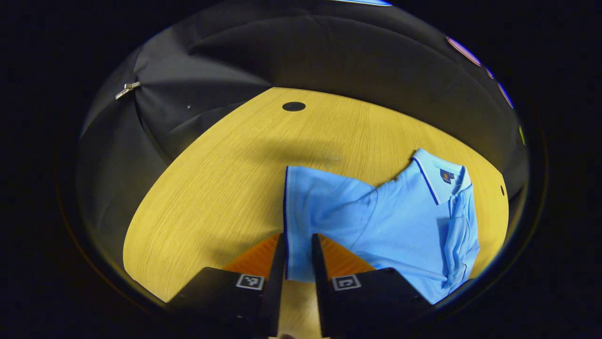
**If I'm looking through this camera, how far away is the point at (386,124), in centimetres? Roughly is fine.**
27 centimetres

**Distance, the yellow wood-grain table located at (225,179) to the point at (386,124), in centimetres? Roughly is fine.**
32 centimetres

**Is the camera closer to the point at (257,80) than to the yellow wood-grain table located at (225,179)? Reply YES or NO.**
NO

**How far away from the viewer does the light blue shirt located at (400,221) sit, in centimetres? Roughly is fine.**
15 centimetres

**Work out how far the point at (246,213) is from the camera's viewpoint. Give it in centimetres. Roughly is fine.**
15 centimetres

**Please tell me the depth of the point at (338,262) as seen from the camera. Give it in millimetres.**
84 millimetres

